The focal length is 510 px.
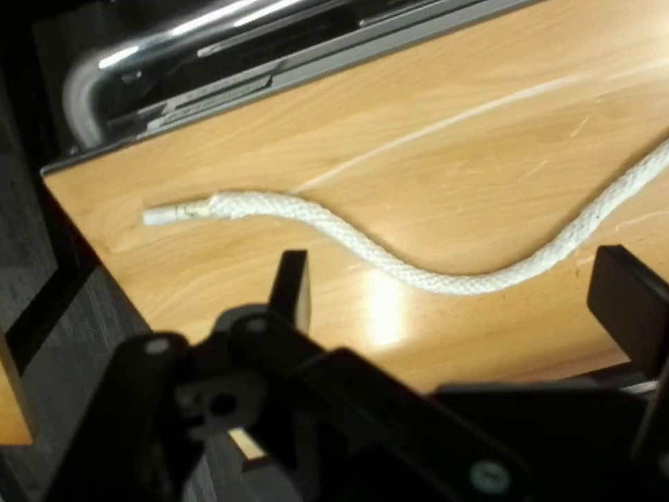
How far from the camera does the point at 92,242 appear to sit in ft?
1.414

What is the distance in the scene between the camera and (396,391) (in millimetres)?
82

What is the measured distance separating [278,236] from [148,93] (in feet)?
0.473

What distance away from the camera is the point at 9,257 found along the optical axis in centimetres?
155.5

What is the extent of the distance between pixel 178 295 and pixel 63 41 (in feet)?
2.808

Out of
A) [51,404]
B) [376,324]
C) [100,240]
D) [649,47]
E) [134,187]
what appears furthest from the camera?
[51,404]

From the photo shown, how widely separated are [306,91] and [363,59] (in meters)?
0.045

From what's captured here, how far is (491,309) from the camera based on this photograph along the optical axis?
1.486 ft

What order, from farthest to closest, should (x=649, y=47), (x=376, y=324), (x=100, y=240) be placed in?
1. (x=376, y=324)
2. (x=100, y=240)
3. (x=649, y=47)

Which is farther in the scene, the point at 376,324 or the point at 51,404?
the point at 51,404

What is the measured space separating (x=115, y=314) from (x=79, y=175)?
1.439 m

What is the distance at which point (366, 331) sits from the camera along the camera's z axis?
1.541ft

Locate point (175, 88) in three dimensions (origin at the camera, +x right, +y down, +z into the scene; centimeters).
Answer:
(-11.7, -12.1, 39.4)

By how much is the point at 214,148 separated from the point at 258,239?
0.081m

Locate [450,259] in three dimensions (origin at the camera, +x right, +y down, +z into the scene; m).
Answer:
(0.099, 0.007, 0.426)

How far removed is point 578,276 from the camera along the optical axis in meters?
0.431

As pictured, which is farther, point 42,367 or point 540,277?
point 42,367

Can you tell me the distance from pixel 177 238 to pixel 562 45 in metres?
0.322

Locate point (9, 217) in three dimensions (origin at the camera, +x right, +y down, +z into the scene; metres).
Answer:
(-0.884, -0.092, 1.486)

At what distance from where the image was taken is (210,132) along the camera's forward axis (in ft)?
1.245

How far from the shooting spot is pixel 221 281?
1.464ft

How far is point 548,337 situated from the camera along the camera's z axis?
467 millimetres

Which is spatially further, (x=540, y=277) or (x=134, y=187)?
(x=540, y=277)
